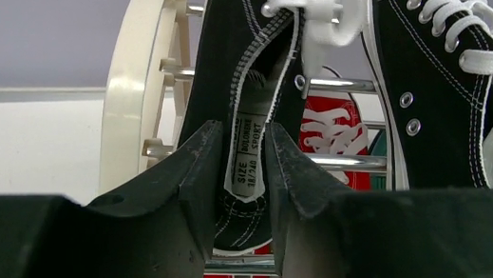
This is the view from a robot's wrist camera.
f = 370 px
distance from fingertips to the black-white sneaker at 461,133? About 10.1 cm from the black-white sneaker at 461,133.
